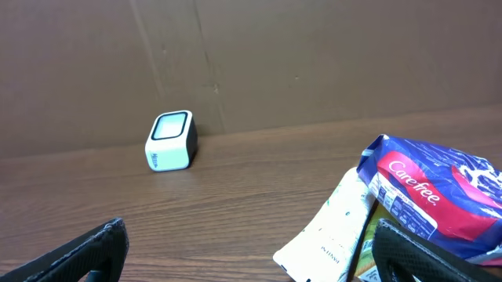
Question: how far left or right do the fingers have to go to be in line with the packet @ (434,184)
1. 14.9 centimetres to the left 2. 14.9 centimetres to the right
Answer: 2

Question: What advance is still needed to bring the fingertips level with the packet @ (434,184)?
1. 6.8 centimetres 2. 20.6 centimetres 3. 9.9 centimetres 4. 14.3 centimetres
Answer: 3

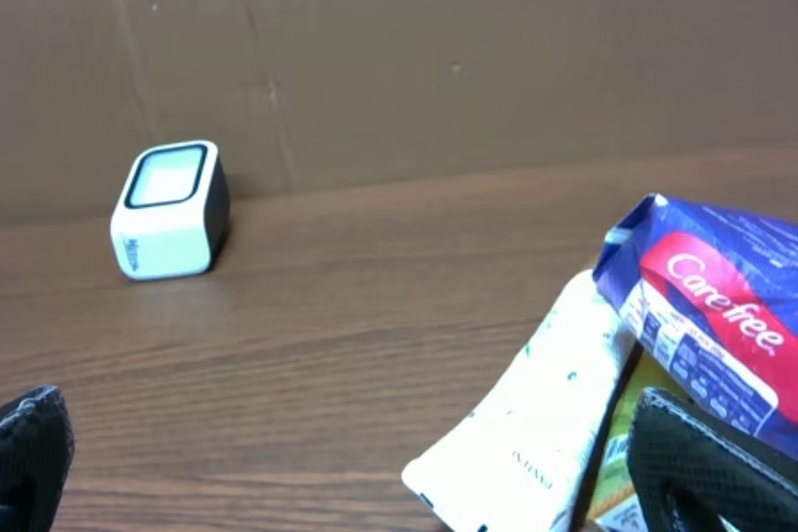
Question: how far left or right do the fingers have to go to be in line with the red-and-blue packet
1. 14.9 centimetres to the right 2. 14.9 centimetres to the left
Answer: 1

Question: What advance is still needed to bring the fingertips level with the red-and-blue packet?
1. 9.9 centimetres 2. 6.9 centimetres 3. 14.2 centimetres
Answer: 1

